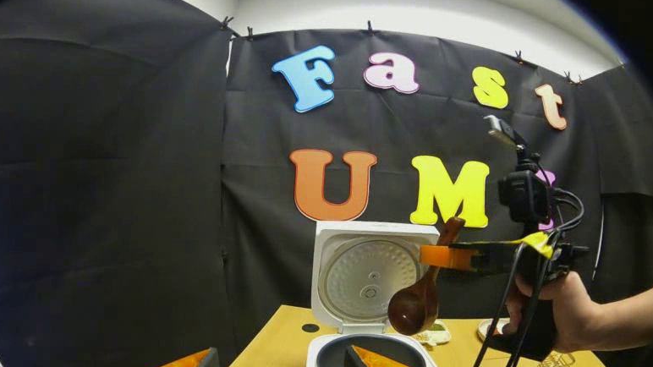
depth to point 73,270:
41 centimetres
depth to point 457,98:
96 centimetres
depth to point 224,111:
101 centimetres
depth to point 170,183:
74 centimetres
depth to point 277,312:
75 centimetres
